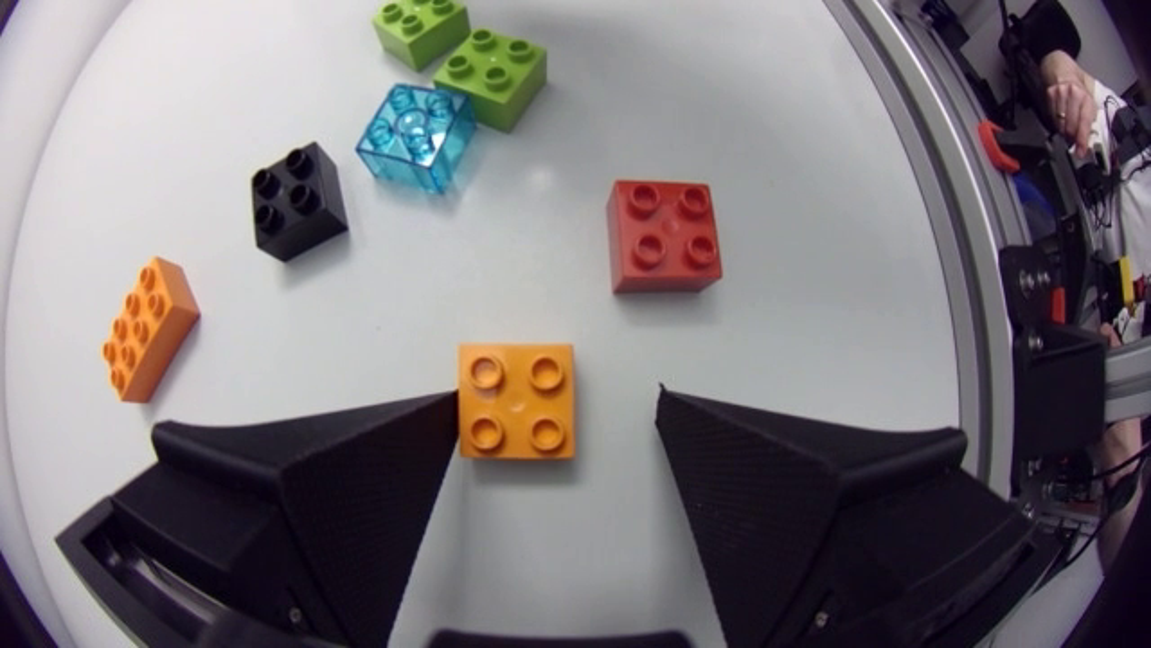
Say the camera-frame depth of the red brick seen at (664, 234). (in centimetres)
approximately 11.8 centimetres
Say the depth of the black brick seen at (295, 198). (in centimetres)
approximately 11.5 centimetres
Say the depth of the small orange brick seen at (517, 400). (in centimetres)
approximately 10.5 centimetres
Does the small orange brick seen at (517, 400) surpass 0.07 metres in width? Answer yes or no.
no
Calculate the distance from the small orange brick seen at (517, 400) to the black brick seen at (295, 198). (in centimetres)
approximately 9.9 centimetres
